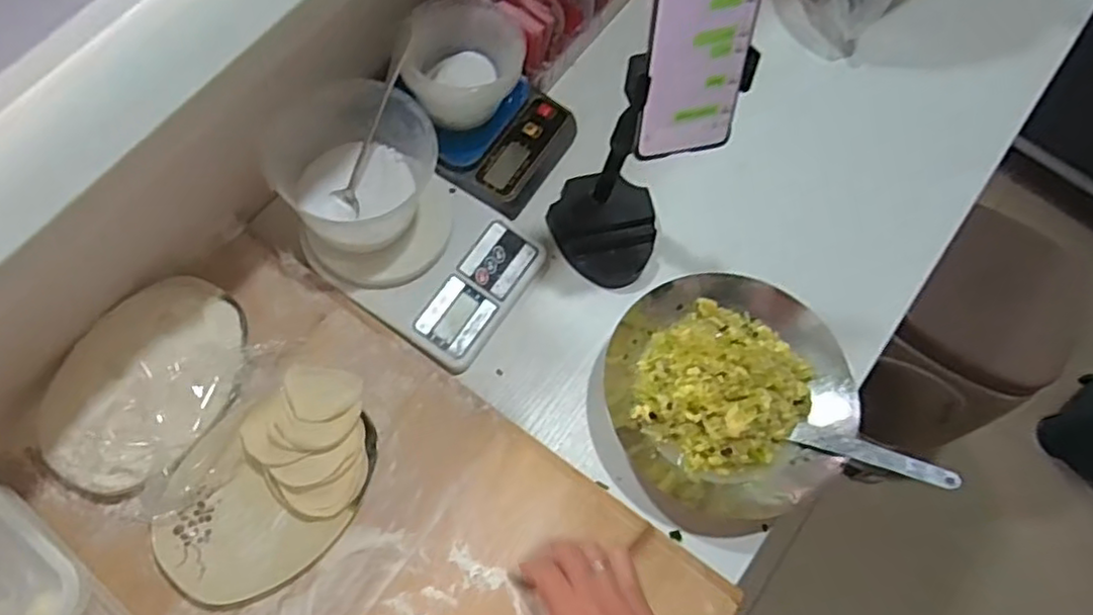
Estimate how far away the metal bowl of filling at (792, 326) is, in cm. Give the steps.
Opposite edges: (727, 272), (727, 535)
Real size: about 24.3 cm
Size in the image = 535 - 272 = 263 px
Focal length: about 670 px
Depth = focal length * real size / size in the image = 670 * 24.3 / 263 = 61.9 cm
